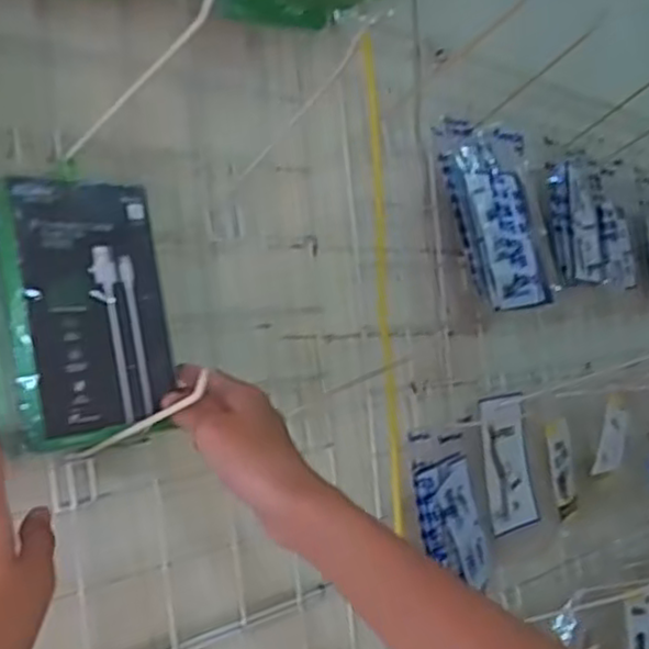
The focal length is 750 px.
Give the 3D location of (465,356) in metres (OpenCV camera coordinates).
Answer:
(0.142, 0.032, 0.756)

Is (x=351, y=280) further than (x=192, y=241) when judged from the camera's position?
Yes

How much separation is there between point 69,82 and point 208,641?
40.6 cm

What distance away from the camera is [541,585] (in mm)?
839

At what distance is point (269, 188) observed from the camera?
2.061 ft

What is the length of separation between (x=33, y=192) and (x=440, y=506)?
42.4cm

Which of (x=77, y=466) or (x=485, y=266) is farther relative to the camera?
(x=485, y=266)

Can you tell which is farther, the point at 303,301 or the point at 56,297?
the point at 303,301

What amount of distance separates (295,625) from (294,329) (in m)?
0.238

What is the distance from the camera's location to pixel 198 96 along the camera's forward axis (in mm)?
592

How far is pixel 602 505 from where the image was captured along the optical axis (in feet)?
2.927

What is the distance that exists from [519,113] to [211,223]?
41.8cm

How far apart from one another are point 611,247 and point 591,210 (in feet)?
0.241

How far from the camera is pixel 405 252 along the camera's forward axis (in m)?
0.722

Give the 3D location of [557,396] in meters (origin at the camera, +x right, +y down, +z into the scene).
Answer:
(0.264, 0.082, 0.840)

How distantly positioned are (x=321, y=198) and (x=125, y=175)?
17.7 cm

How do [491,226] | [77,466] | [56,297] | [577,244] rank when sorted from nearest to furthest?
[56,297]
[77,466]
[491,226]
[577,244]

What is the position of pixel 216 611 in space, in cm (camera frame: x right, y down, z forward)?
(-8.0, 21.4, 55.8)

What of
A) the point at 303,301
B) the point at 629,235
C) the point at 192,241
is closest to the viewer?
the point at 192,241

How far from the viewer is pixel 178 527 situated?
1.830 ft

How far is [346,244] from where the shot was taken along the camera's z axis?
2.202ft

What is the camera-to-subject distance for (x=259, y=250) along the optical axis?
612 mm

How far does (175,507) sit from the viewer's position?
55.9 cm
